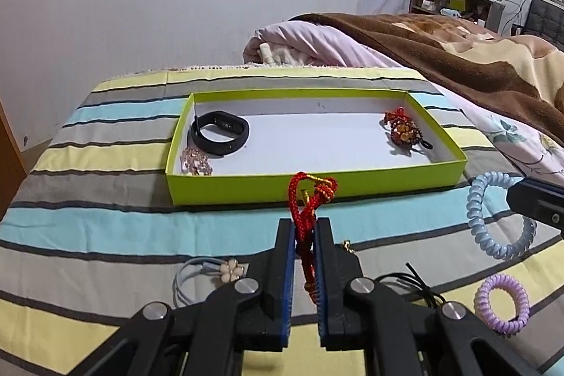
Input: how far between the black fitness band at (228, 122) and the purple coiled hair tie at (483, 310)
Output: 30.0 cm
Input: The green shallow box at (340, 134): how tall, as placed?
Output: It stands 3.3 cm high.
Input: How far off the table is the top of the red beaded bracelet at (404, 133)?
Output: Its top is 2.2 cm up.
